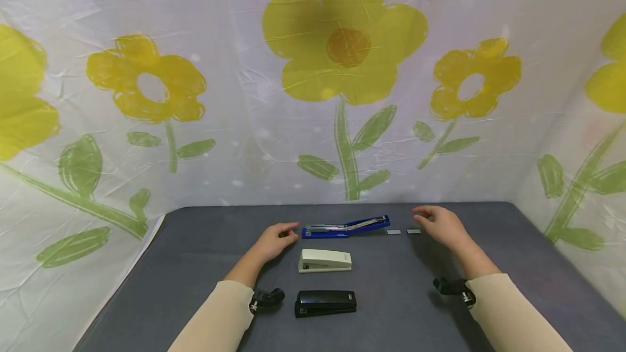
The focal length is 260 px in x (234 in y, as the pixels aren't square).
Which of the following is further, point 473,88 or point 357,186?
point 357,186

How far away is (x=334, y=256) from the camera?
56.1 cm

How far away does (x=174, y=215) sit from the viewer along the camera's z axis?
0.726 metres

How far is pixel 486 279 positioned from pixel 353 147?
1.223ft

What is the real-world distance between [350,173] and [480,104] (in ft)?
1.098

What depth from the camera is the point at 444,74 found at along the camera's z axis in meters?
0.488

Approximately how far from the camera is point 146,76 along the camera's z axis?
460 millimetres

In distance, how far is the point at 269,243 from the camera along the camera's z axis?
21.86 inches

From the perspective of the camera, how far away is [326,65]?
0.453m

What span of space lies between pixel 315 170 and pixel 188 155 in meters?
0.303

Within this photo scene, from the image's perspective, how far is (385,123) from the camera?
566 millimetres

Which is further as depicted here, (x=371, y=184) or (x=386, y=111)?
(x=371, y=184)

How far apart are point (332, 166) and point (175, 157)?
1.221 feet

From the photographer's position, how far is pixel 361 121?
21.54 inches

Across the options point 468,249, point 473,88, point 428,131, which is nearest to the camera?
point 468,249

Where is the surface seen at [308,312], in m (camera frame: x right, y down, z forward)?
(-0.008, 0.293, 0.501)

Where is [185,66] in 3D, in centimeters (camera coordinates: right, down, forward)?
(-22.2, -21.4, 44.9)

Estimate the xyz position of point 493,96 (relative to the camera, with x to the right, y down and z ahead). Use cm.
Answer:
(38.4, -18.7, 52.8)

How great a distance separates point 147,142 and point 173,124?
7.8 centimetres

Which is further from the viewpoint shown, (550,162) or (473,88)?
(550,162)

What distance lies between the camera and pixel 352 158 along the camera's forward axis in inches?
24.58

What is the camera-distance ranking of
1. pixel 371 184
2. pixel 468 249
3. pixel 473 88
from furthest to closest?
pixel 371 184, pixel 473 88, pixel 468 249

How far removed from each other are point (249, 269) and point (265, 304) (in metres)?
0.074
